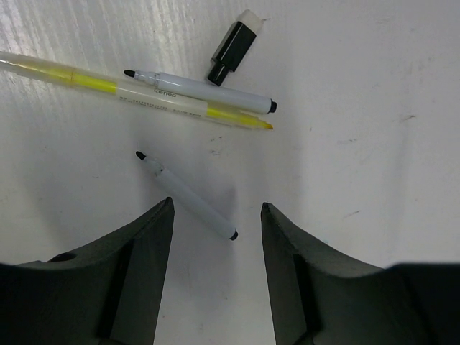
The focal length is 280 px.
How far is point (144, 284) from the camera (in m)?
0.098
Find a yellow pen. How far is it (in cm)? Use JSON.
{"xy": [27, 66], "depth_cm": 13.2}
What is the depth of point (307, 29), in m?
0.170
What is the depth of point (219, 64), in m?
0.153
